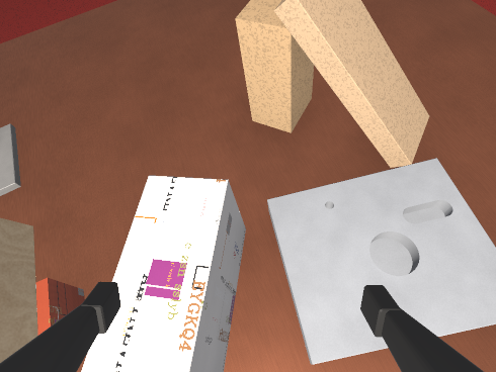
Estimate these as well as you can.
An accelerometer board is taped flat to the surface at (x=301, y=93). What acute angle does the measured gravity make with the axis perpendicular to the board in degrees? 90
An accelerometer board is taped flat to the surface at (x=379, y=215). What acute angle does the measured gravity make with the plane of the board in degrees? 90
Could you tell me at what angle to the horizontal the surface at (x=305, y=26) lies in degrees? 90
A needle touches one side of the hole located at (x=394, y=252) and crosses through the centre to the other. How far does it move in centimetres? 3.3
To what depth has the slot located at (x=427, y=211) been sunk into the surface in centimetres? 1.3
